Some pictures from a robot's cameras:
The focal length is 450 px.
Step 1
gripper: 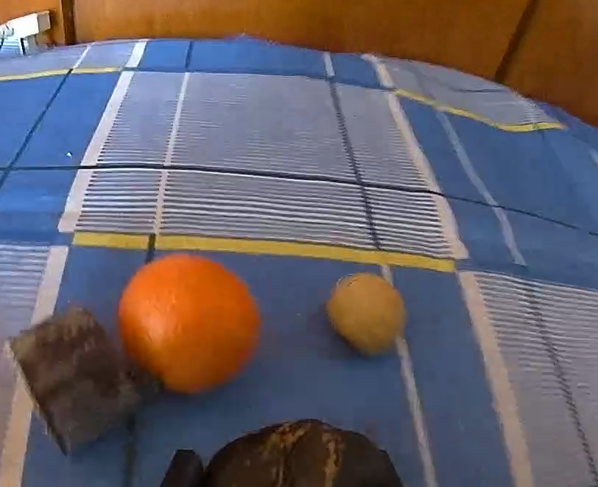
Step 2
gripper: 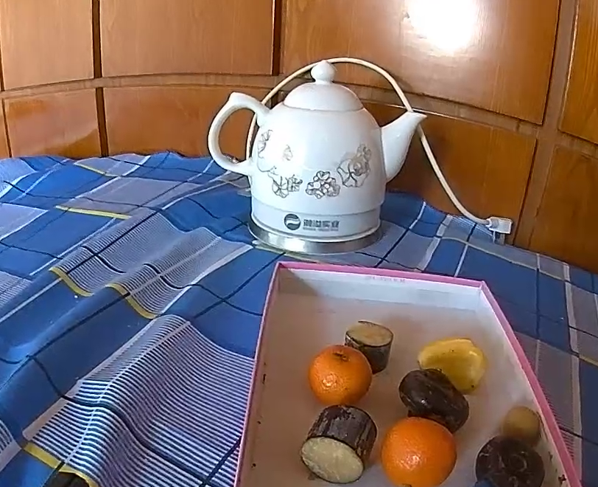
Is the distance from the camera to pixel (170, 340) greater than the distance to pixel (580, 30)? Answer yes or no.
no

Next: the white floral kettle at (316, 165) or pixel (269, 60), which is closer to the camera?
The closer one is the white floral kettle at (316, 165).

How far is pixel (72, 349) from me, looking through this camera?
11.7 in from the camera.

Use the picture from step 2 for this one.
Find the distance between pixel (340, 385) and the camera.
Close to 10.4 in.

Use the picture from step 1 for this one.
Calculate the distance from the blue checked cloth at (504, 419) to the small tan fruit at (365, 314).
Around 2.7 in, point to point.

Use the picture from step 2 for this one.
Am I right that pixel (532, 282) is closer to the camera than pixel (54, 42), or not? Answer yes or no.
yes

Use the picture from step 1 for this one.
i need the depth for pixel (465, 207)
It's about 9.2 in away.

